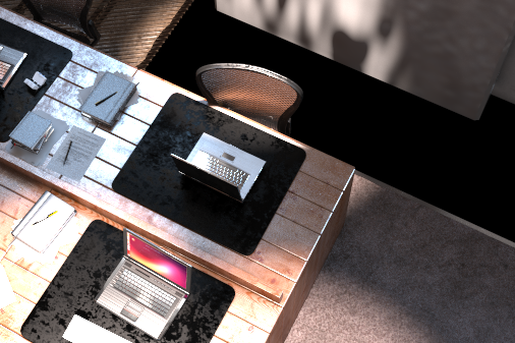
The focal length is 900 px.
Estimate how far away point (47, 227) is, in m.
4.591
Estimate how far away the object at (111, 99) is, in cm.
507.0
